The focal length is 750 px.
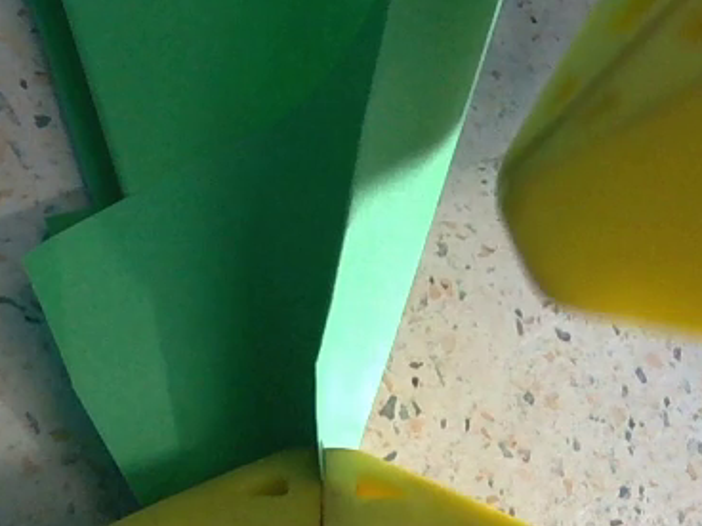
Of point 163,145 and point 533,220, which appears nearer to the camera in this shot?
point 533,220

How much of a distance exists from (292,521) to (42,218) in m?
0.050

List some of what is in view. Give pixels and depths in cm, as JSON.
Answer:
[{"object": "folded green paper", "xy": [235, 50], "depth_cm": 10.7}]

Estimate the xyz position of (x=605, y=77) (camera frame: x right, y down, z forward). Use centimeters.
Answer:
(2.5, -1.9, 7.4)

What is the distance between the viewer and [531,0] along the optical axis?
6.90 inches

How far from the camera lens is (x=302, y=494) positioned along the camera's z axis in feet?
0.260

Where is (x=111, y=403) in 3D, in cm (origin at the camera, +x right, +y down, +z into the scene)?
(-2.8, 1.6, 8.6)

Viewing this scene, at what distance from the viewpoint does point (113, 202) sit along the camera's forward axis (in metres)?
0.097

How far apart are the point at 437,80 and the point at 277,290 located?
3.3 centimetres

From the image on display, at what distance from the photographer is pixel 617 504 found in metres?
0.139

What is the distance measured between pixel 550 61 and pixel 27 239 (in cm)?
12.6

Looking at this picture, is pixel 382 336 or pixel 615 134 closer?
pixel 615 134

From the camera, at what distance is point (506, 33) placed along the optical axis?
0.165 meters

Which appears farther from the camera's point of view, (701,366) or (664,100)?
(701,366)

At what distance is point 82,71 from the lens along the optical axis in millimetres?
100

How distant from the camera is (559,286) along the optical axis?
76 millimetres

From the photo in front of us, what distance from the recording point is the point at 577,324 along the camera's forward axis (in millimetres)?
148

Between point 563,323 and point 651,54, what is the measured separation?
0.084 metres
